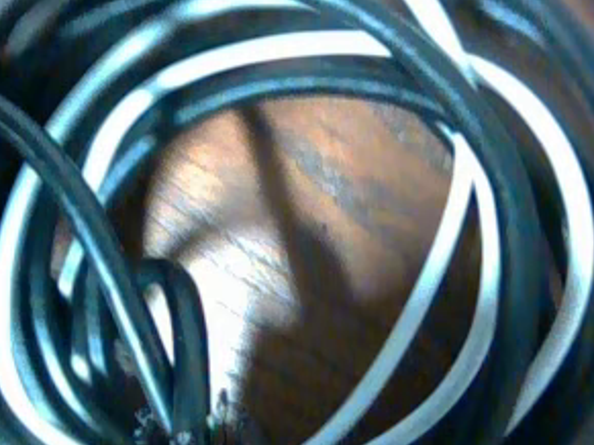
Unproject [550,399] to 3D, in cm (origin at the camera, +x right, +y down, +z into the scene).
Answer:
(3.6, 2.6, 10.2)

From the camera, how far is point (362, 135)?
0.384 feet

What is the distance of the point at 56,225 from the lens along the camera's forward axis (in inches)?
4.17

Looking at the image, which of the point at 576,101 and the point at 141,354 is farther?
the point at 576,101

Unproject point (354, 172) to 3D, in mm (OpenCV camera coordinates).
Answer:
(9, -8, 117)

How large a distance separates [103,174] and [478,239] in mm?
63

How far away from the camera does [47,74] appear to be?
110 mm

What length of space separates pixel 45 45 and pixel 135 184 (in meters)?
0.03

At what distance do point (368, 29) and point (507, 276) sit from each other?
4.0 cm

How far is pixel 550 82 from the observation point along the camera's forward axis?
4.48 inches

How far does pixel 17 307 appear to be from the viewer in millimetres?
101

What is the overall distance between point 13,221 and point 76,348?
0.02 m

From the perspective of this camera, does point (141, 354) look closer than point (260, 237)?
Yes

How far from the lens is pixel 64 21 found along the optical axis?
4.26 inches

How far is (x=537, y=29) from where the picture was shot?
0.11 metres

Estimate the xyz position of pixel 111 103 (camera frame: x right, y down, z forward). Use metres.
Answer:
(-0.032, -0.020, 0.109)

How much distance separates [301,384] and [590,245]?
1.95 inches

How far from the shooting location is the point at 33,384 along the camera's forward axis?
0.10 m

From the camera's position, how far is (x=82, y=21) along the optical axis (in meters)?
0.11

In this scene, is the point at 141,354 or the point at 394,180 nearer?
the point at 141,354

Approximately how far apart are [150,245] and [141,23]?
0.04 metres
